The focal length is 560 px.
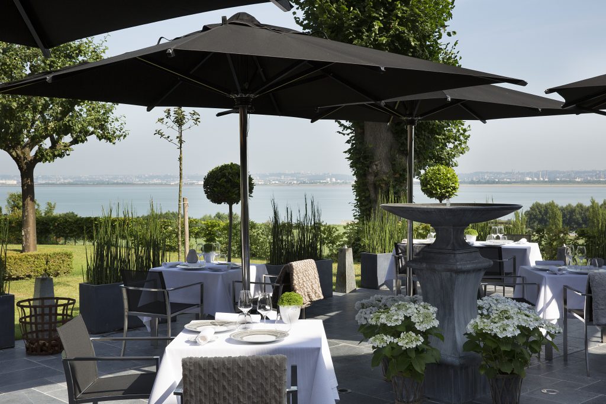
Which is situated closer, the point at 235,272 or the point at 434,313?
the point at 434,313

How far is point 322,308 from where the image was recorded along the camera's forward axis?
7852 millimetres

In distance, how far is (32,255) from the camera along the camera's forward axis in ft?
40.5

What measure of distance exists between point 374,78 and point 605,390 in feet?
10.1

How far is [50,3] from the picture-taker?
140 inches

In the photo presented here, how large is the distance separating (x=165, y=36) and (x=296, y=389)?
2.94m

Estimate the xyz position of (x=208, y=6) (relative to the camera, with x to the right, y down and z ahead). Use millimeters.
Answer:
(-669, -1384, 4000)

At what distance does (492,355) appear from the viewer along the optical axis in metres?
3.76

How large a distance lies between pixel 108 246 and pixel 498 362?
4.57 metres

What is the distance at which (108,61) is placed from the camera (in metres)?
3.48

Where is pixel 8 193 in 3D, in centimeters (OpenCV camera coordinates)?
(-1077, -32, 2064)

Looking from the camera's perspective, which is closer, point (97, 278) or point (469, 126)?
point (97, 278)

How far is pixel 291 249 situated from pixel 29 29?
5.02m

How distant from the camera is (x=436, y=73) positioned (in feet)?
12.5

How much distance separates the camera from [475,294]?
4.39 m

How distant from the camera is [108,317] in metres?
6.38

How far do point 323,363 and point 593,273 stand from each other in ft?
9.50

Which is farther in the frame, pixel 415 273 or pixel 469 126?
pixel 469 126

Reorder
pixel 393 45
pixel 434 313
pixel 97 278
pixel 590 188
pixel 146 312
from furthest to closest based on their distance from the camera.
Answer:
pixel 590 188
pixel 393 45
pixel 97 278
pixel 146 312
pixel 434 313

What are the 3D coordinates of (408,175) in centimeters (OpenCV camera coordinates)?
(131, -33, 700)

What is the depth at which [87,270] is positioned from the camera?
6.50 metres

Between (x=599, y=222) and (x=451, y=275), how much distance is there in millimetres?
5693

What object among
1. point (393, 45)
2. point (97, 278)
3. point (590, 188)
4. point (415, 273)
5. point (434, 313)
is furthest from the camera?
point (590, 188)
